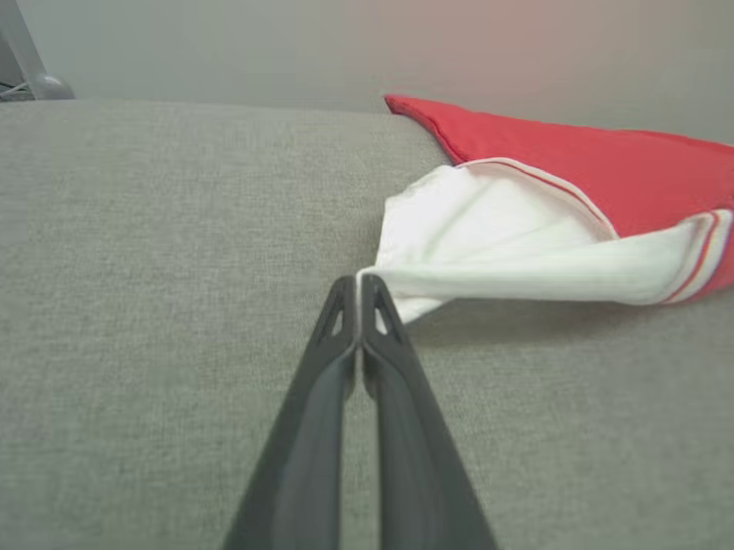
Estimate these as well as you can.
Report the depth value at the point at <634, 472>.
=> 14.7 centimeters from the camera.
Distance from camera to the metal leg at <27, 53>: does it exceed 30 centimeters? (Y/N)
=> Y
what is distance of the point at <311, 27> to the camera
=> 41.8 centimeters or so.
